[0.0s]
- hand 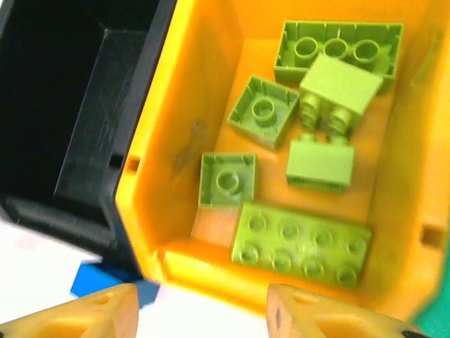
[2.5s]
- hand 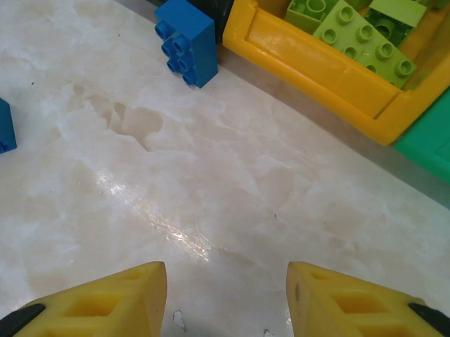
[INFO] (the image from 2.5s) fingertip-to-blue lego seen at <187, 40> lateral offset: left by 2.2 cm
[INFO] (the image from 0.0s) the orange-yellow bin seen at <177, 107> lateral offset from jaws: left by 1.1 cm
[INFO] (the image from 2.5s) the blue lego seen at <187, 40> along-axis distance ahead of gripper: 10.7 cm
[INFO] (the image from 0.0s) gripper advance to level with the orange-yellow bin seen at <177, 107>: 8.2 cm
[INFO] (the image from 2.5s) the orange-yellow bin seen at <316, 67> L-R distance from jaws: right by 5.2 cm
